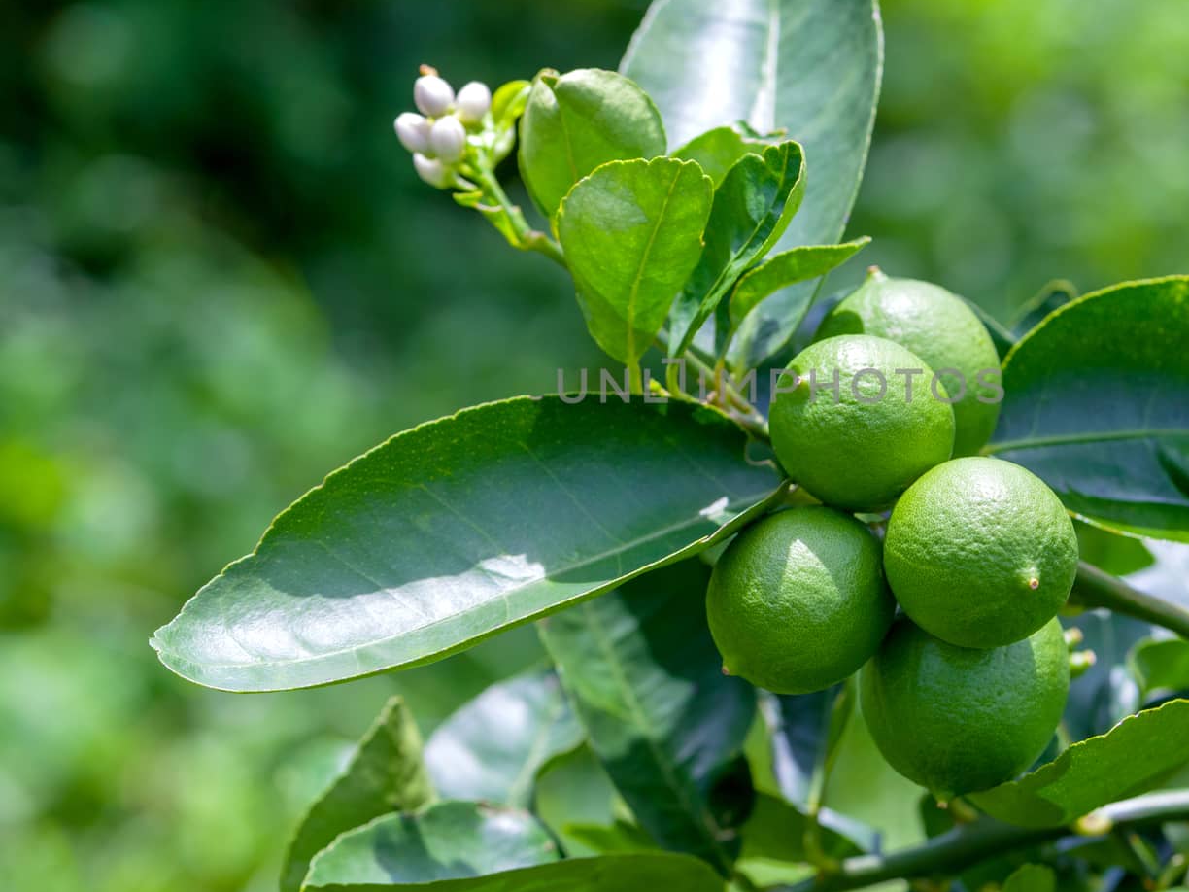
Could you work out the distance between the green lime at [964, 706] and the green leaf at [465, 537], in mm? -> 108
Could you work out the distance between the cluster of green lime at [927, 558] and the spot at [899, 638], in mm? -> 35
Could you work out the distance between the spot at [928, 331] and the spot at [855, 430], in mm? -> 38
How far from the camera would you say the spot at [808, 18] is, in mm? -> 522
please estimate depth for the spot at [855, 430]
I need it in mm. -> 417
